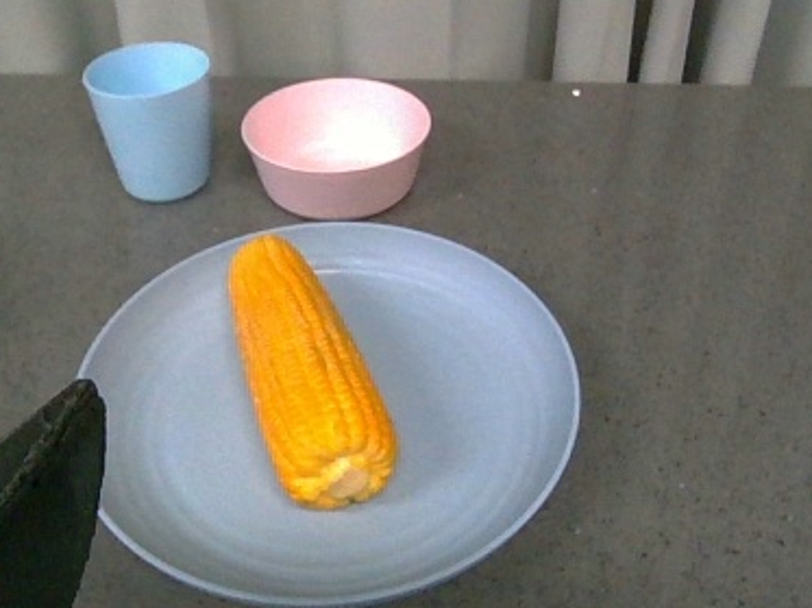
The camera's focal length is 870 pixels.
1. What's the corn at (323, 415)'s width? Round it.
5 centimetres
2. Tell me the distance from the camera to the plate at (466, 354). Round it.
43 centimetres
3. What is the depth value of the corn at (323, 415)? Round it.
35 centimetres
